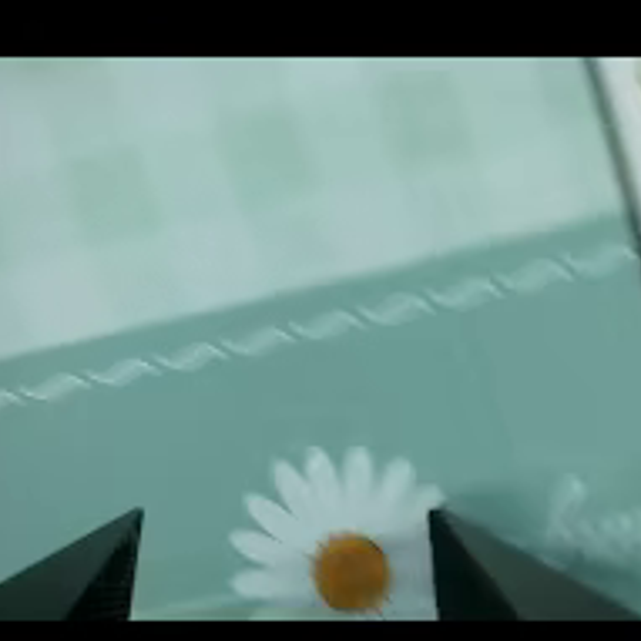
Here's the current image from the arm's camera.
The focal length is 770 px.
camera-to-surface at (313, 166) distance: 39.8 cm.
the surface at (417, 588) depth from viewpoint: 40.5 cm.
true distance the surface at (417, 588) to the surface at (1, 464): 22.9 cm.
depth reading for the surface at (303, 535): 40.0 cm.
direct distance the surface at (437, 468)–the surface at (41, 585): 29.2 cm.
